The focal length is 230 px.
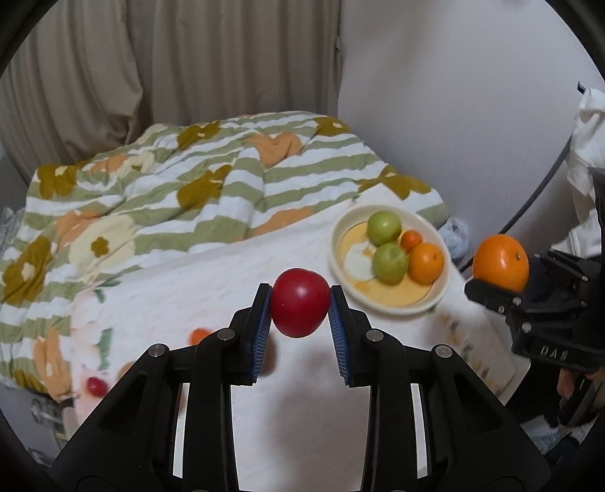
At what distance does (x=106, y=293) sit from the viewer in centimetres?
27.0

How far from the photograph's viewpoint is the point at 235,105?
1.174 meters

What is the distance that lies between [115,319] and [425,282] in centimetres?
46.7

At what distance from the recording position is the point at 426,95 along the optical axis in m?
0.695

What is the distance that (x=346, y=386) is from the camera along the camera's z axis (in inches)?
8.86

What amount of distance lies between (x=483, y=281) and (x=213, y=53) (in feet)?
4.513

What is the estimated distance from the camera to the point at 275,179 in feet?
2.571

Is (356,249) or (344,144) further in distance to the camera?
(344,144)

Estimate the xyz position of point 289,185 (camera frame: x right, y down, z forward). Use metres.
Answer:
(-0.040, -0.154, 0.764)

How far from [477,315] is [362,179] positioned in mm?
603

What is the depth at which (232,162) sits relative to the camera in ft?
2.592

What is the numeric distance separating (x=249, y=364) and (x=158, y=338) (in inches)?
10.47

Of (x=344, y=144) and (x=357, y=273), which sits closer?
(x=357, y=273)

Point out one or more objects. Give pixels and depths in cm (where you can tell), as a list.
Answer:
- cream plate [342, 265]
- red tomato [300, 302]: 10.2 cm
- small tangerine [411, 240]: 33.5 cm
- small red fruit [95, 385]

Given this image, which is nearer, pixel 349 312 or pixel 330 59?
pixel 349 312

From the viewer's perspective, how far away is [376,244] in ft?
1.148

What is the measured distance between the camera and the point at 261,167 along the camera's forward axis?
30.45 inches

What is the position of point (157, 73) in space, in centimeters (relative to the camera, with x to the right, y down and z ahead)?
(-73.1, -80.1, 80.3)
